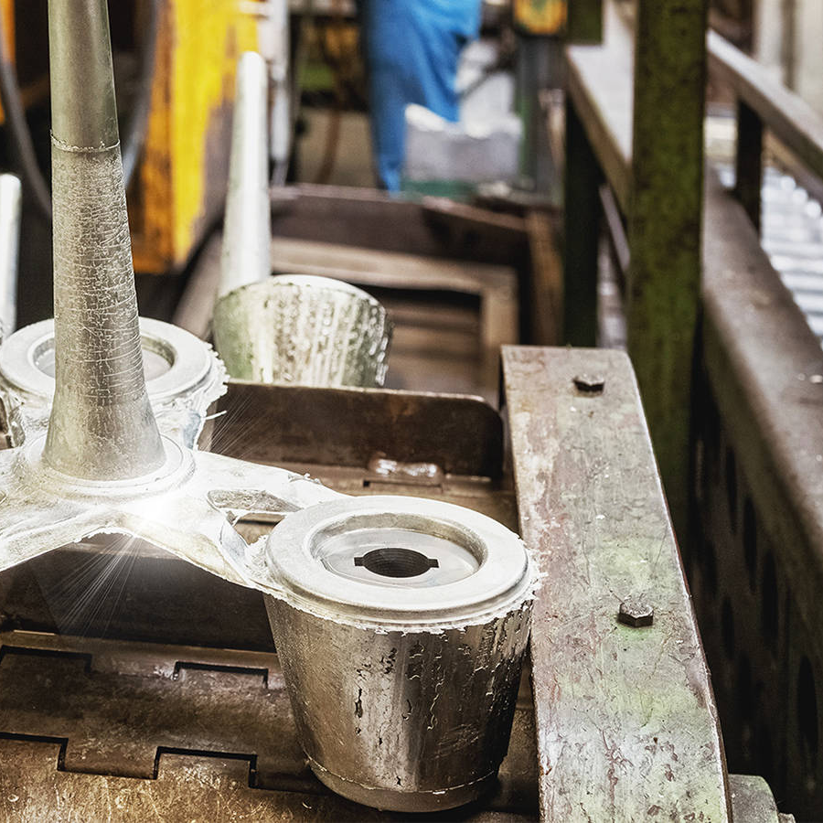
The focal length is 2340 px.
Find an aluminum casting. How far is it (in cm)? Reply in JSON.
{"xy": [287, 302], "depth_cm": 156.1}
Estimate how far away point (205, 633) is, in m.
1.389
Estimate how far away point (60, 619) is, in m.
1.405
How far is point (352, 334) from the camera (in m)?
1.567
